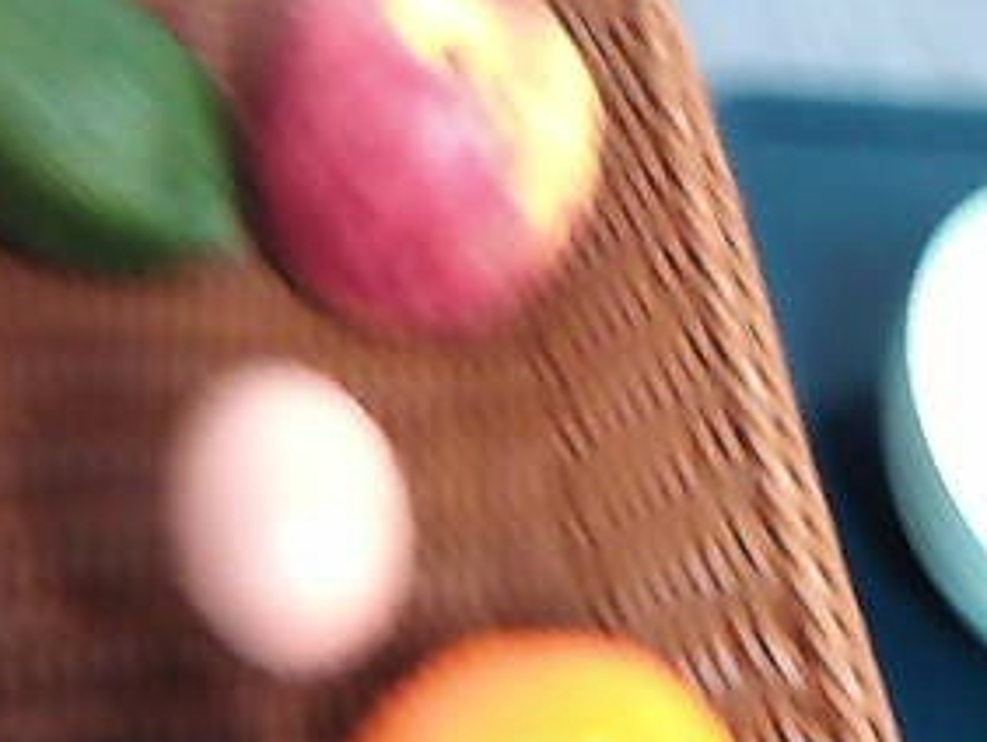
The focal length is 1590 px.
Operator: To grasp the egg near (288, 495), what opening width is needed?
[a] 0.8 inches
[b] 1.8 inches
[c] 0.4 inches
Robot: [b]
Operator: How far from the camera would you say the apple near (428, 110) is?
[a] 12.2 inches
[b] 6.9 inches
Robot: [a]
Operator: What is the distance between the egg near (288, 495) and the green fruit near (15, 82), measured point to point?
[a] 3.7 inches
[b] 7.6 inches
Robot: [a]
